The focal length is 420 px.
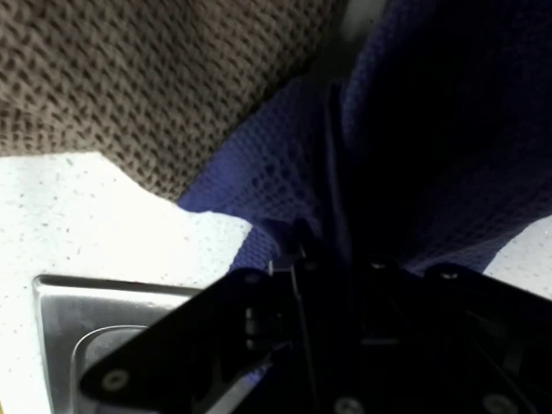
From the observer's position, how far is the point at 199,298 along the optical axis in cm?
10.9

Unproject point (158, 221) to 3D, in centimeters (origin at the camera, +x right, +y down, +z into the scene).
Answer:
(-6.4, 0.8, 22.3)

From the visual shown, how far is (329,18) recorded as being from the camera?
0.144 metres

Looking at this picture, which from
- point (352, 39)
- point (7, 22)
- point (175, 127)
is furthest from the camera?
point (352, 39)

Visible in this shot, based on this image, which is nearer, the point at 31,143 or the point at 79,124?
the point at 79,124

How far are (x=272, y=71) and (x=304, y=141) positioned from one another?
0.084 feet

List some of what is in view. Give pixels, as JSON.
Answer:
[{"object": "blue cloth", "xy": [522, 126]}]

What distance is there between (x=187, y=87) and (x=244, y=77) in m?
0.020

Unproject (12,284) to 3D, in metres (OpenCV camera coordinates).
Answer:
(-0.161, 0.047, 0.246)

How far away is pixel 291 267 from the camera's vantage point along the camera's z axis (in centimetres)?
12.3

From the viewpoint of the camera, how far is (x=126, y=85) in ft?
0.383

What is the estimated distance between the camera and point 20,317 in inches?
10.29

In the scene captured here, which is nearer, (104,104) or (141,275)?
(104,104)

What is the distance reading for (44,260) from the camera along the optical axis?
236mm

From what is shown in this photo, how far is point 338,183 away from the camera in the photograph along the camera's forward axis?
0.473 feet

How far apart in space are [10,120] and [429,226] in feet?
0.480

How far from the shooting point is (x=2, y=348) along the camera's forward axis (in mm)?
277

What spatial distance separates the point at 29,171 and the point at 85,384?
0.164 m
